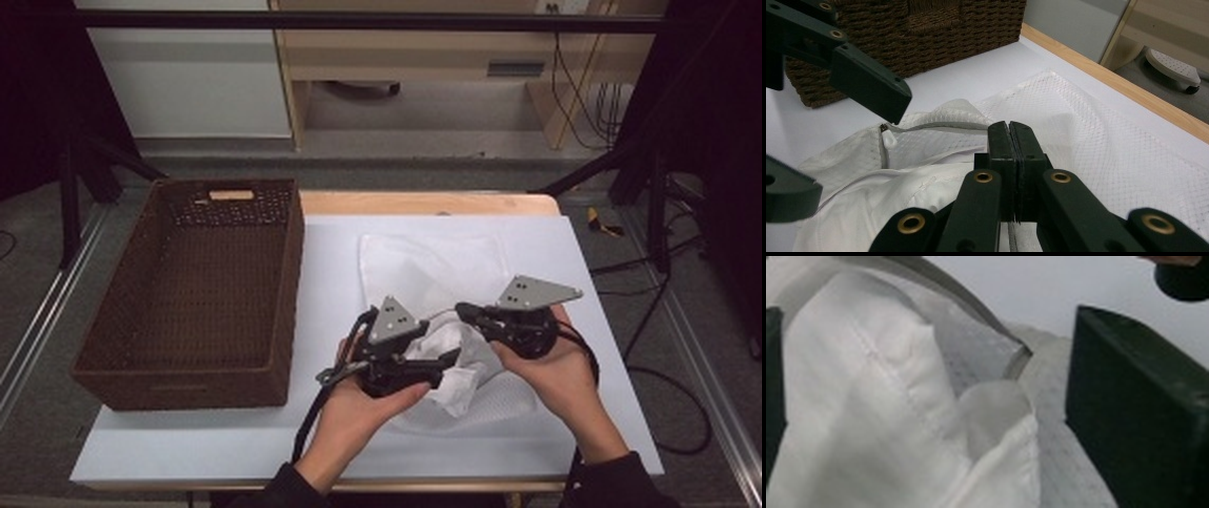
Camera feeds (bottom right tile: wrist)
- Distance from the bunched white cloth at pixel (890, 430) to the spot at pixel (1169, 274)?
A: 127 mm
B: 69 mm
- A
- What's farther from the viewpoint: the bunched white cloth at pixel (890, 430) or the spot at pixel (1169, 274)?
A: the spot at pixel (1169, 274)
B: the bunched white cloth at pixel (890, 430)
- A
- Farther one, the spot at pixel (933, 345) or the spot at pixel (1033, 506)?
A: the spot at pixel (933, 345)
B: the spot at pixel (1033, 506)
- B
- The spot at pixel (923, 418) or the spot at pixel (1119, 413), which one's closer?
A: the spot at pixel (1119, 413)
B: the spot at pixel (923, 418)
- A
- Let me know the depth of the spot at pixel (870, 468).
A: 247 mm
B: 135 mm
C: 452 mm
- B
